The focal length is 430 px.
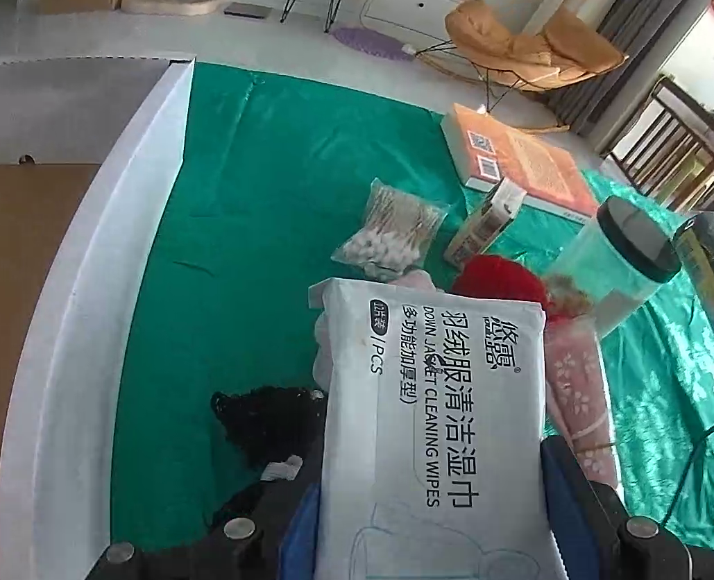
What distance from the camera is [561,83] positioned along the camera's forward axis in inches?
68.82

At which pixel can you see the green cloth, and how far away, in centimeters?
[266,192], 34.9 centimeters

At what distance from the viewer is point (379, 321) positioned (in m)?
0.123

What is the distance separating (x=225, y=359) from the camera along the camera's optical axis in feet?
0.810

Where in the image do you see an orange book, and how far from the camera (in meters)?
(523, 157), 0.496 meters

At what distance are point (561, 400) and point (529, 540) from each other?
157 mm

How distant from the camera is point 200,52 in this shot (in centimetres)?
162.1

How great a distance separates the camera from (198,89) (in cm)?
42.8

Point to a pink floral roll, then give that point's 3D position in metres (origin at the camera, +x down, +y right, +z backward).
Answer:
(579, 393), at (0.059, 0.128, -0.218)

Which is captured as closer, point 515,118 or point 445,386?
point 445,386

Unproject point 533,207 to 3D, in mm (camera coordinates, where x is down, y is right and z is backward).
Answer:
(-102, 205, -469)

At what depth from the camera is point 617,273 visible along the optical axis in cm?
27.9

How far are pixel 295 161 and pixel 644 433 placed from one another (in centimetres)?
40.6

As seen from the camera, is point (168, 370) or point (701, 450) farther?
point (701, 450)

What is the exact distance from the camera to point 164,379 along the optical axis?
0.227 m

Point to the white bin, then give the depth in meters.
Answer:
(107,192), 0.171 meters

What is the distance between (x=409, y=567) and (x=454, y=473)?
27mm

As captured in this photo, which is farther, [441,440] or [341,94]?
[341,94]

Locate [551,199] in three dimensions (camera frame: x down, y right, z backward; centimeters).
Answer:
(-11.3, 22.6, -46.3)

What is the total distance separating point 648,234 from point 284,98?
0.404m

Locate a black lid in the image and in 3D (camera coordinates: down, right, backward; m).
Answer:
(628,250), at (-0.034, 0.195, -0.266)

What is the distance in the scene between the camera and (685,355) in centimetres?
39.4
